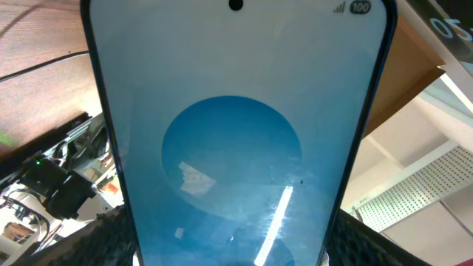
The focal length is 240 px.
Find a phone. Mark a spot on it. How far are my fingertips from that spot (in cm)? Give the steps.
Where the fingertips would meet: at (234, 218), depth: about 9.5 cm
Phone: at (237, 78), depth: about 6.8 cm
Ahead = object depth - fingertip depth = 6.8 - 9.5 = -2.7 cm
Right of the fingertips: about 0.1 cm
Down from the fingertips: about -4.9 cm
Total distance = sqrt(ahead^2 + right^2 + down^2) = sqrt((-2.7)^2 + 0.1^2 + (-4.9)^2) = 5.6 cm
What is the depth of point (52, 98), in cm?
43.6
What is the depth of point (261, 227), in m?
0.09
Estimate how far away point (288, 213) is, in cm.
8.9
